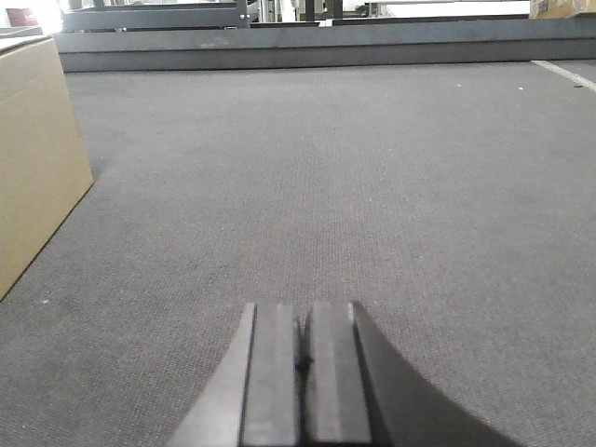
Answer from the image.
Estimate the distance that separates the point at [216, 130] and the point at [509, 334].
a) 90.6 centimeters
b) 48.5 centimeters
b)
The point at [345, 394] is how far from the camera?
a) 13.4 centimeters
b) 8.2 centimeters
b)
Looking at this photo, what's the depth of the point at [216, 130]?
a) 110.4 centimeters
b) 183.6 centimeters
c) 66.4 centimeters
c)
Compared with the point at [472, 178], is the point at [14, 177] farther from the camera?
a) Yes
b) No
b)
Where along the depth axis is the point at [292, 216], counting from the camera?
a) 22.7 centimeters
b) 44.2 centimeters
b)
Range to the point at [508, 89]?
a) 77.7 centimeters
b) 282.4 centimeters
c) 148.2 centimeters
a)
